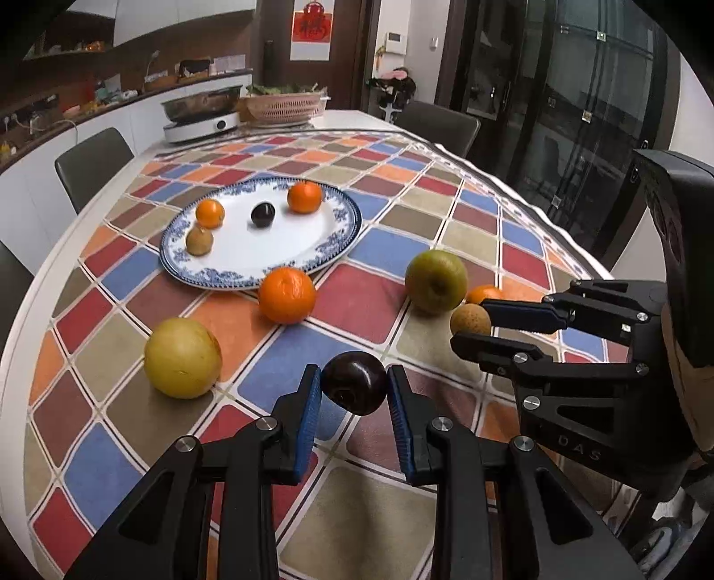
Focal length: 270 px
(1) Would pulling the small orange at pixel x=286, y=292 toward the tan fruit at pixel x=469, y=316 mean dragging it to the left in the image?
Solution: No.
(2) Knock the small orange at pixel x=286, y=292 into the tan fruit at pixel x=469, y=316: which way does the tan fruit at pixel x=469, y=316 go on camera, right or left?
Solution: Right.
